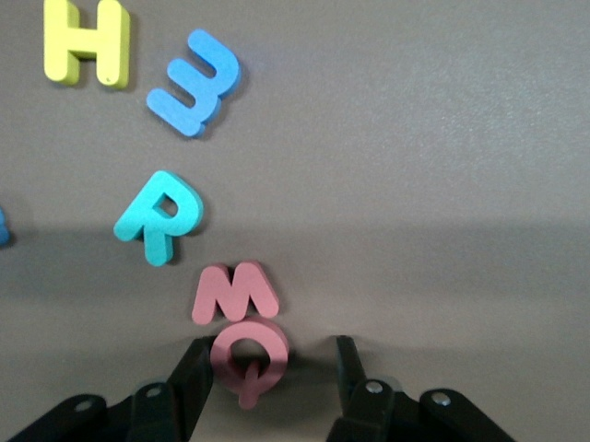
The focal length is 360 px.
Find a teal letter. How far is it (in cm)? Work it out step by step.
Position in the image: (144, 215)
Edge pixels: (144, 239), (187, 184)
Size in the image = sqrt((187 - 144)**2 + (239 - 184)**2) = 70 px
Real size ~ 2.8 cm
Depth = focal length * real size / size in the image = 360 * 2.8 / 70 = 14.4 cm
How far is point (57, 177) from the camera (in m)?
0.150
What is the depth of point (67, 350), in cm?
15.8
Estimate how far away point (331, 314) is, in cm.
15.4
